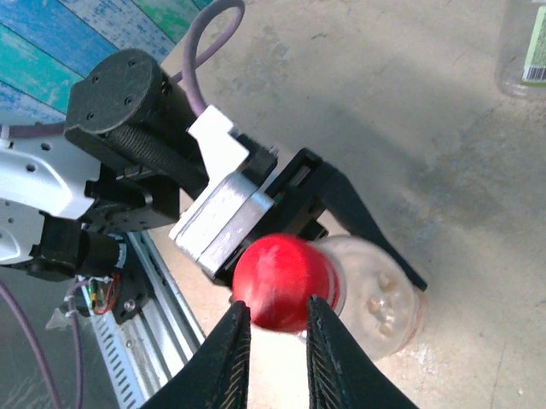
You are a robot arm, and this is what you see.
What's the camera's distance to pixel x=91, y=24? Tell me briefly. The z-distance from the camera to pixel x=91, y=24 is 563 millimetres.
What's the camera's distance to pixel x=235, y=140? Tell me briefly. The z-distance from the camera to pixel x=235, y=140 is 154 millimetres.
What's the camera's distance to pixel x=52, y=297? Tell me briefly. The z-distance from the camera to pixel x=52, y=297 is 551 millimetres.
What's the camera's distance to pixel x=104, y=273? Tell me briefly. The z-distance from the camera to pixel x=104, y=273 is 473 millimetres.
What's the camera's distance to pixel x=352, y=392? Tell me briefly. The z-distance from the camera to pixel x=352, y=392 is 52 millimetres.
